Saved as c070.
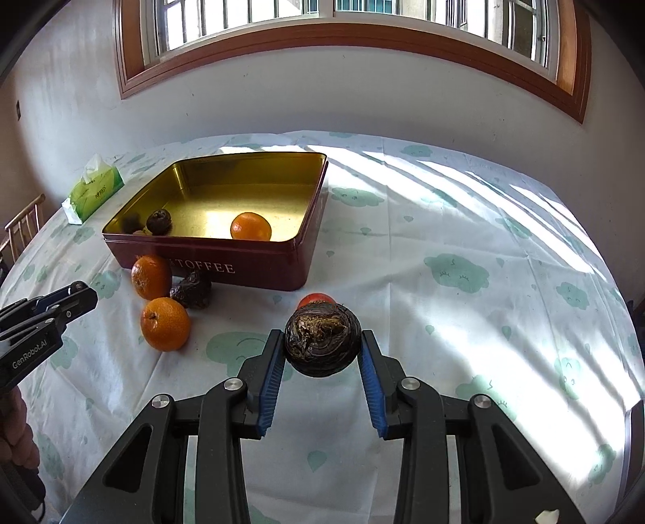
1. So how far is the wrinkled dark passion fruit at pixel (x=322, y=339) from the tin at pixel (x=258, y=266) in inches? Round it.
4
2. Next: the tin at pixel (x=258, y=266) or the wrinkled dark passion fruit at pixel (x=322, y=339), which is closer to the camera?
wrinkled dark passion fruit
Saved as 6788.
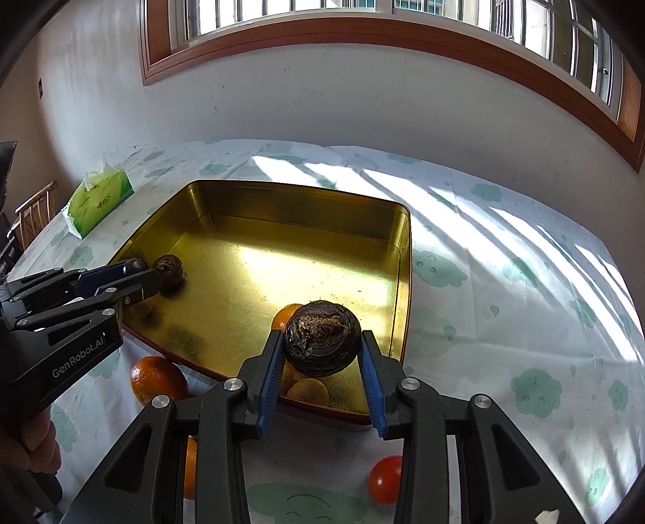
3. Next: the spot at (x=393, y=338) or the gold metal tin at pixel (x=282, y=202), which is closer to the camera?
spot at (x=393, y=338)
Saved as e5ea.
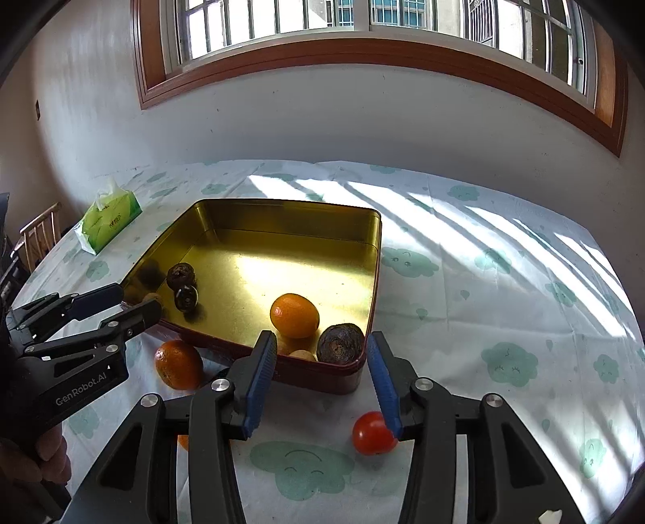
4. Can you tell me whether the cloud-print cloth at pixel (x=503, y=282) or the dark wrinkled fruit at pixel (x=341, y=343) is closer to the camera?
dark wrinkled fruit
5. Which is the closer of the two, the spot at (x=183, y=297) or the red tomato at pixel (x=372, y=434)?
red tomato at pixel (x=372, y=434)
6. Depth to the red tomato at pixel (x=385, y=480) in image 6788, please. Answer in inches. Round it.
4
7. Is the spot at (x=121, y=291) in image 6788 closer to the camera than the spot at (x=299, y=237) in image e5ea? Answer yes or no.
yes
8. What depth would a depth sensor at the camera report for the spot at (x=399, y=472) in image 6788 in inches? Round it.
4
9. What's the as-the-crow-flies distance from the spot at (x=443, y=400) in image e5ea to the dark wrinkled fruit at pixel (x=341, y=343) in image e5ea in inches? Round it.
4
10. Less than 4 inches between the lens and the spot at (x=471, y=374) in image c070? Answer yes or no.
no
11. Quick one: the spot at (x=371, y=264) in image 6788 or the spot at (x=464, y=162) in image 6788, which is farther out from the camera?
spot at (x=464, y=162) in image 6788
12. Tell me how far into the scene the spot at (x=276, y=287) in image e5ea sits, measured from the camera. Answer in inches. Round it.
10
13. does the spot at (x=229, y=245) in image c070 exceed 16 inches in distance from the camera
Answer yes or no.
no
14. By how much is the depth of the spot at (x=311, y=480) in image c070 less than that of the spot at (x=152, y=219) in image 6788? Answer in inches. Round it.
4
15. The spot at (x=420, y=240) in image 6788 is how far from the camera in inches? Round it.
10
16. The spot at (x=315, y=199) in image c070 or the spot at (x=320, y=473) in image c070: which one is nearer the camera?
spot at (x=320, y=473) in image c070
